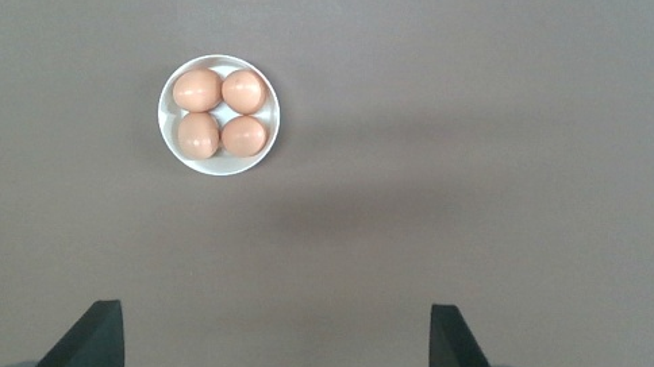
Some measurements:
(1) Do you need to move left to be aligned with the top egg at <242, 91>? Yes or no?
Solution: Yes.
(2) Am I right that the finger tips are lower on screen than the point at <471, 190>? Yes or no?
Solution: Yes.
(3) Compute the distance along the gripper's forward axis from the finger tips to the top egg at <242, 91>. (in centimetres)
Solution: 35.1
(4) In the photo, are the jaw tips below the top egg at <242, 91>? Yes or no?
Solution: Yes.
